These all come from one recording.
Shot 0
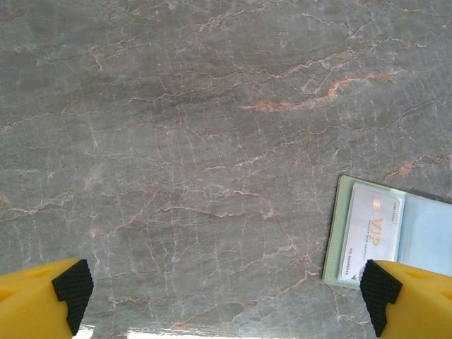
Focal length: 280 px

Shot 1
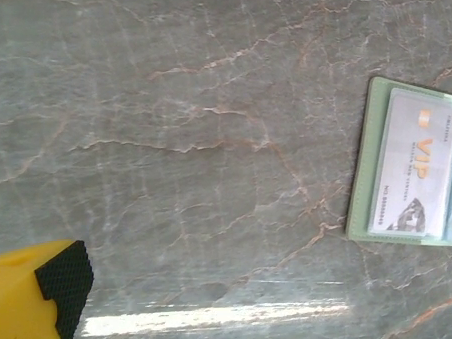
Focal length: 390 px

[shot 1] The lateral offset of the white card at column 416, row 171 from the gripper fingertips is 8.9 cm right.
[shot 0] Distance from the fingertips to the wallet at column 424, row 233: 27.9 cm.
